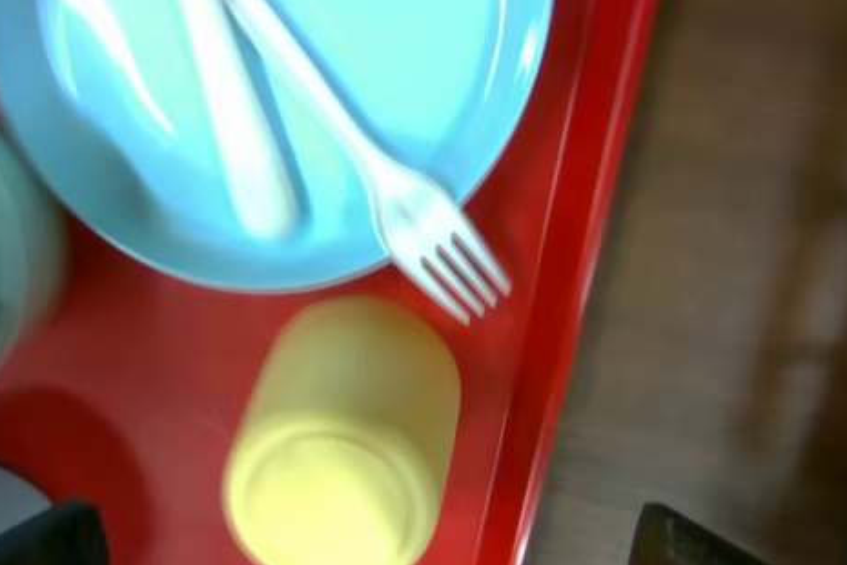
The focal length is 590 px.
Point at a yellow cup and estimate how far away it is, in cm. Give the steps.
Location: (337, 467)
Endpoints: (246, 413), (444, 479)
Span in pixels = √((444 − 246)² + (479 − 413)²) = 209 px
Physical span ≈ 5.6 cm
Depth = focal length × physical span ÷ span in pixels = 590 × 5.6 ÷ 209 = 15.8 cm
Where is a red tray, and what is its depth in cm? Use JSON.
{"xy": [102, 414], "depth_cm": 25.1}
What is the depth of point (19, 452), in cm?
26.0
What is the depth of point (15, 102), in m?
0.205
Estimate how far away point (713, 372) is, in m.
0.220
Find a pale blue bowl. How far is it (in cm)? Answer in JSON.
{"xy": [427, 51], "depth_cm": 19.7}
